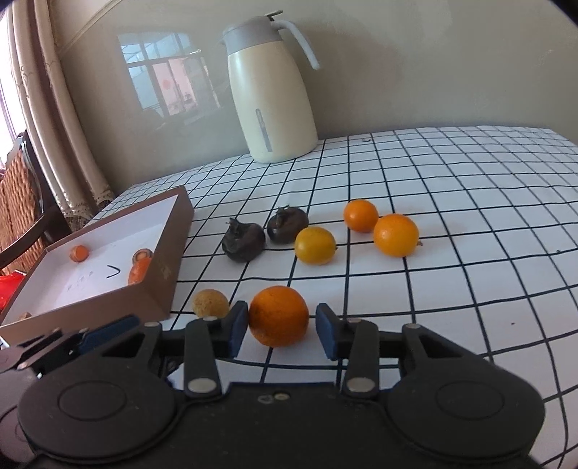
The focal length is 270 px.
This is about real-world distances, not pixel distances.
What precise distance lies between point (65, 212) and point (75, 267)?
45.5cm

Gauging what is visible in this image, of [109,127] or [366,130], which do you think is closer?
[366,130]

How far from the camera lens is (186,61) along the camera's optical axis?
46.6 cm

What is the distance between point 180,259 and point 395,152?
341mm

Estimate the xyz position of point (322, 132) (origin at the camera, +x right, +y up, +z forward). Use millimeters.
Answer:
(78, 233, 515)

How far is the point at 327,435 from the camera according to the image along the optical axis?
4.2 centimetres

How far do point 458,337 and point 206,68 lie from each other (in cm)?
62.0

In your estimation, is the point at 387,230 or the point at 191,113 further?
the point at 191,113

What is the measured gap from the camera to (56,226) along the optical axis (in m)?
0.66

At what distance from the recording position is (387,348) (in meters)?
0.09

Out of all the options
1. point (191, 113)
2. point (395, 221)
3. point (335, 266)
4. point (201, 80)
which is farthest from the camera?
point (191, 113)

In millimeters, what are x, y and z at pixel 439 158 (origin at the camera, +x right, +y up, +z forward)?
(224, 126, 327)

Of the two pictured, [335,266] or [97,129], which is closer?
[335,266]

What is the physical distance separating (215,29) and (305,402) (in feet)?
2.04

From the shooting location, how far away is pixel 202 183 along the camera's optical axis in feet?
1.59

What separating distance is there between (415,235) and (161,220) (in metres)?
0.34

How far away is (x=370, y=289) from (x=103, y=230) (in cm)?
40.3

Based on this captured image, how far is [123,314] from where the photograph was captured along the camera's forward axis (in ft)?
0.67

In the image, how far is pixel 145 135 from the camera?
1.951 feet

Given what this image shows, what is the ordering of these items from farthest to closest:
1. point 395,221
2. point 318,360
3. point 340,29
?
1. point 340,29
2. point 395,221
3. point 318,360

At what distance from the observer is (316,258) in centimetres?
21.2

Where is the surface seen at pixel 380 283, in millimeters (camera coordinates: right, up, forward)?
(71, -27, 188)

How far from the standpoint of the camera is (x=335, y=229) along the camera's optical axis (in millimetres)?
258
